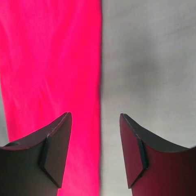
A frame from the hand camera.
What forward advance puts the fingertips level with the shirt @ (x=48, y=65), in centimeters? around 10.3 cm
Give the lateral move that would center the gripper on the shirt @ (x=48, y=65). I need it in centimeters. left: 6.9 cm
